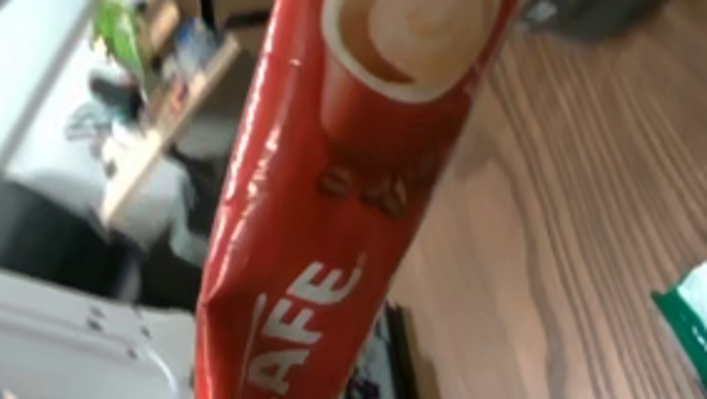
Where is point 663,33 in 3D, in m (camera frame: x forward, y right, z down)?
(0.551, 0.194, -0.106)

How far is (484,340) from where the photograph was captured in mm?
548

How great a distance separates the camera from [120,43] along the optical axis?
7.756 feet

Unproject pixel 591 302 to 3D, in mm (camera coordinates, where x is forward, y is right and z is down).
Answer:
(490, 133, 59)

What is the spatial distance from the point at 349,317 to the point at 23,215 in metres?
2.98

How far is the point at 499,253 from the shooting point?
58.0cm

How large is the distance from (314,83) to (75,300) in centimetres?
38.8

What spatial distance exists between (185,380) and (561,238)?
0.25 meters

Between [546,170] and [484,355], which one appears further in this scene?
[546,170]

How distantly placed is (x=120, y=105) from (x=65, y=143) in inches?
20.64

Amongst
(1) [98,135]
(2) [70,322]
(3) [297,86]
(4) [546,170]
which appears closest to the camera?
(3) [297,86]

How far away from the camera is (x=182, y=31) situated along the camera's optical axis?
2.16 meters

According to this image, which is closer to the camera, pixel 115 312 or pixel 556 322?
pixel 115 312

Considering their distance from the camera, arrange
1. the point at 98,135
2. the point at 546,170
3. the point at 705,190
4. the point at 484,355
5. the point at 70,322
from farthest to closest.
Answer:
the point at 98,135 → the point at 546,170 → the point at 484,355 → the point at 705,190 → the point at 70,322

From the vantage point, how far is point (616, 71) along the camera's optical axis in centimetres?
57.3

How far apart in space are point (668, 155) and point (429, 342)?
0.20 m

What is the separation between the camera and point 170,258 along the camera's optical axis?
2767mm

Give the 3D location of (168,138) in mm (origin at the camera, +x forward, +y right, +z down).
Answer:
(2190, -518, -169)

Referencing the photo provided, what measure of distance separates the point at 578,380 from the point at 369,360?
16.7 cm

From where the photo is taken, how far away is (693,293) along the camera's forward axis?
41.3 centimetres

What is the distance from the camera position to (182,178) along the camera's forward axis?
283.1 cm

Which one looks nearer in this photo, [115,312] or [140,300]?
[115,312]

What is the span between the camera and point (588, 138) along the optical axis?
1.849 feet
